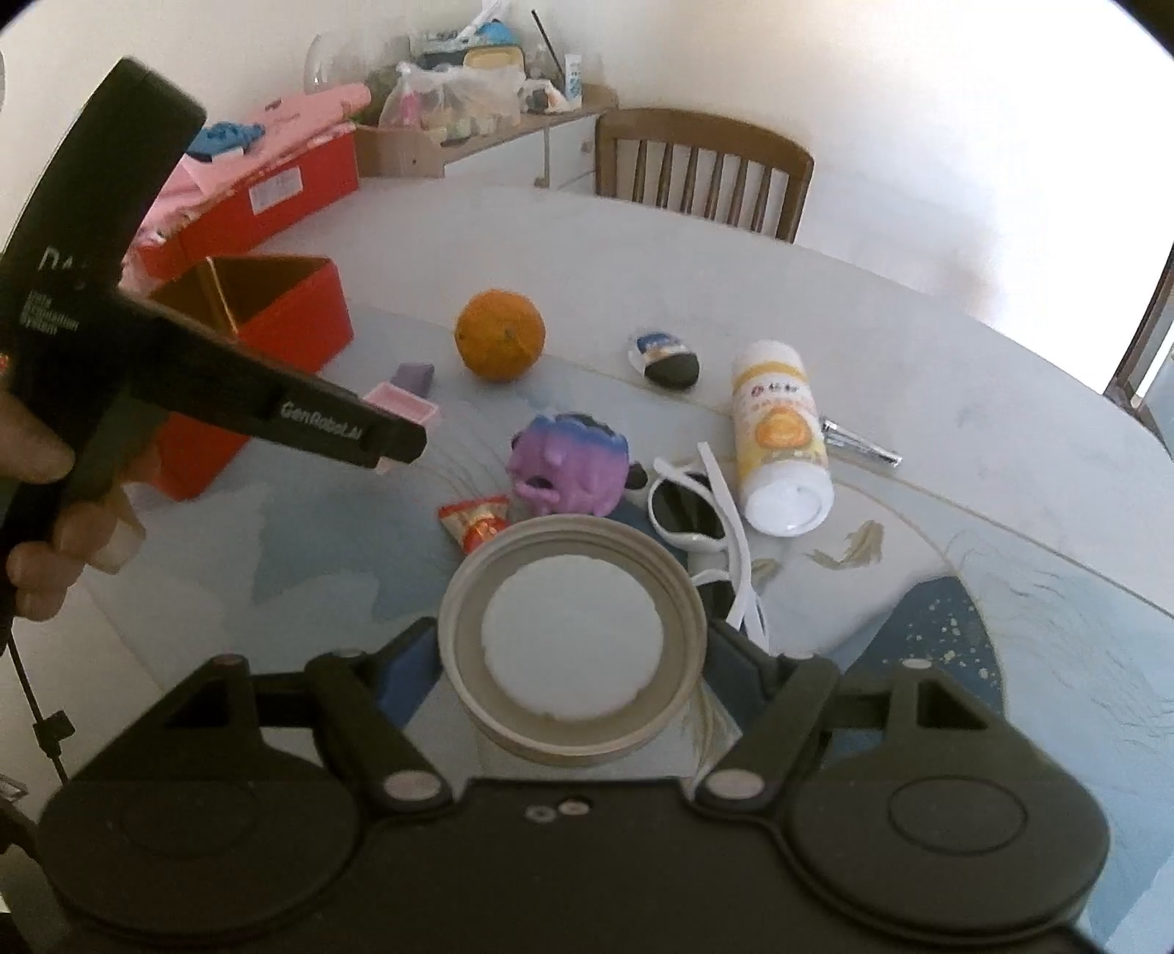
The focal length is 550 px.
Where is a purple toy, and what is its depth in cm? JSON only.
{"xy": [569, 465], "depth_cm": 22.4}
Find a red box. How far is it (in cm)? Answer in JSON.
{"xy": [283, 306], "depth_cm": 28.8}
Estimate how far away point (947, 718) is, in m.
0.07
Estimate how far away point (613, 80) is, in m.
0.93
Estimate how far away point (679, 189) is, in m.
1.01
